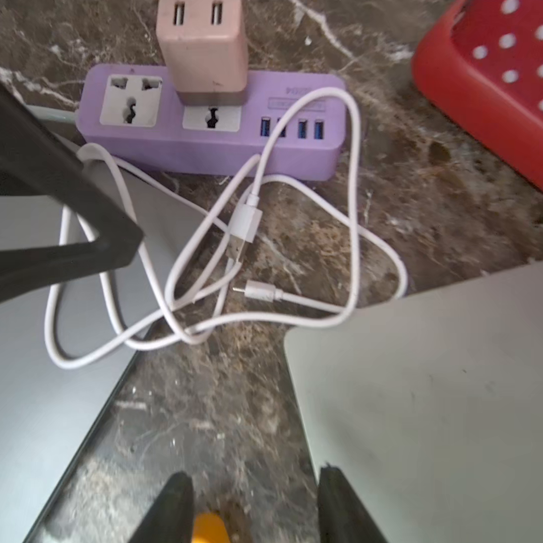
Distance the end effector must still advance to draw even with the purple power strip (centimeters)? Reply in plain English.
Answer:
Estimated 15.4 cm.
if the hand moves 10 cm straight ahead, does it still fall short of the silver laptop near (514,408)
Answer:
no
Exercise: find the lateral displacement from the fingertips to the purple power strip. Report lengths in centimeters. Reply in plain English.
Answer:
Approximately 5.6 cm to the left.
From the wrist camera, does the silver laptop near (514,408) show up left or right of the gripper? Reply in plain English.
Answer:
Looks like right.
Vertical misalignment, gripper frame, to the purple power strip: how much and which way (centimeters)? Reply in plain English.
Answer:
A correction of 7.1 cm up.
